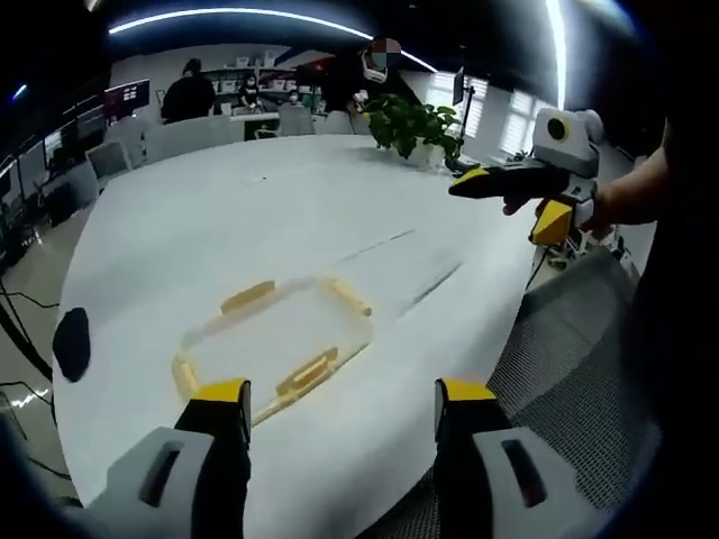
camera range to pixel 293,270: 28.9cm.
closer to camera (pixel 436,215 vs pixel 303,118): Pixel 436,215.
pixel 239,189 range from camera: 46.5cm.
